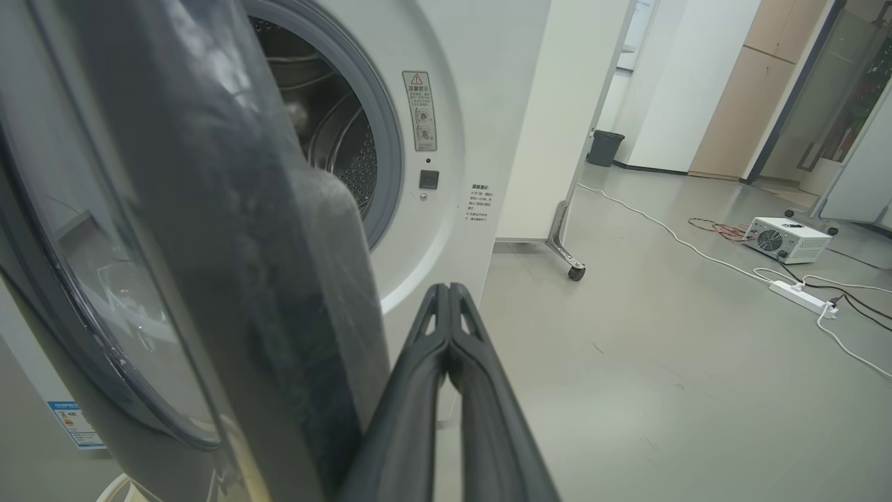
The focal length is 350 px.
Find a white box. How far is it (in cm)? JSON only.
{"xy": [785, 240], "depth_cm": 167.1}
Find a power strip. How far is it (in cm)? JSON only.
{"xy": [801, 297], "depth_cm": 129.9}
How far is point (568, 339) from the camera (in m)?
0.92
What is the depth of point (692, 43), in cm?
277.0
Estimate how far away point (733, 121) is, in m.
3.22
